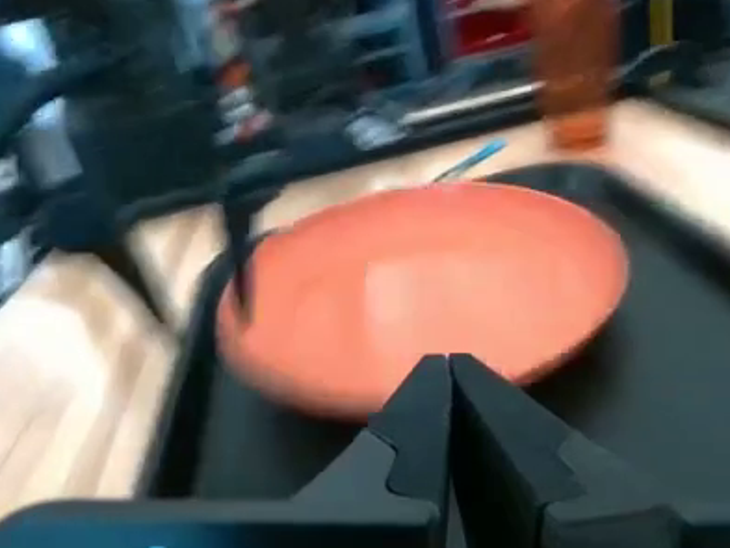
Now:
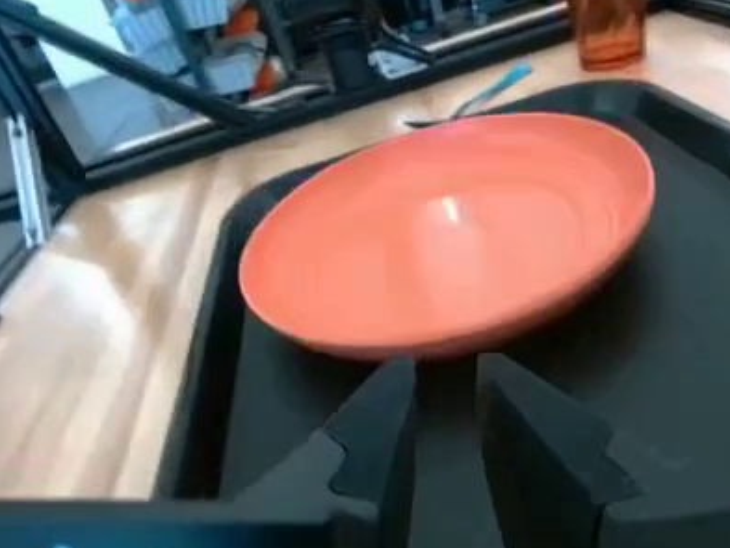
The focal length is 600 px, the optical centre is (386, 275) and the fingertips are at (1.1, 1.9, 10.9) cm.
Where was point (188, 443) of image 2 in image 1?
[159, 492]
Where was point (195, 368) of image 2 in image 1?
[167, 421]
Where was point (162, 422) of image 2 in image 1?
[130, 473]
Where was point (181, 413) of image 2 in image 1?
[152, 463]
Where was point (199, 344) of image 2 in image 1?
[172, 397]
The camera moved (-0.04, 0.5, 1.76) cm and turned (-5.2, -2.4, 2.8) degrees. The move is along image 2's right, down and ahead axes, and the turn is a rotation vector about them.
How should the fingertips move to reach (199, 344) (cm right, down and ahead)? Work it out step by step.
Same point in image 1: (172, 397)
Lens distortion: small
Corrected for the turn = (172, 397) rotated by (5.2, 2.4, -2.8) degrees = (208, 349)
Disparity in x = 208 - 199 = 9 px, too small to triangulate
Depth ≈ 33.2 cm
Right of the camera = (x - centre x) · depth / focal length = (199 - 386) · 33.2 / 600 = -10.3 cm
Down from the camera = (y - centre y) · depth / focal length = (344 - 275) · 33.2 / 600 = 3.8 cm
Offset = (right, down, depth) - fingertips = (-10.3, 3.8, 33.2) - (1.1, 1.9, 10.9) = (-11.4, 1.9, 22.3) cm
Would the fingertips close on that exact spot? no
